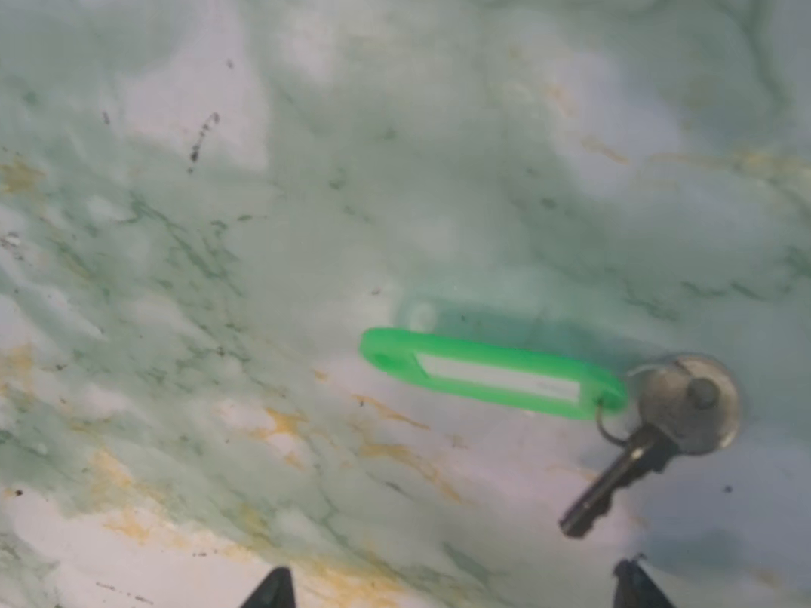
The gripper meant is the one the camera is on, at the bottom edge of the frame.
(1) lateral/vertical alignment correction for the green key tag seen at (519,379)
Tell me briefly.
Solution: You'd go 1 cm to the right and 4 cm up.
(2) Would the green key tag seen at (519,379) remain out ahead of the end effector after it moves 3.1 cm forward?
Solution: No
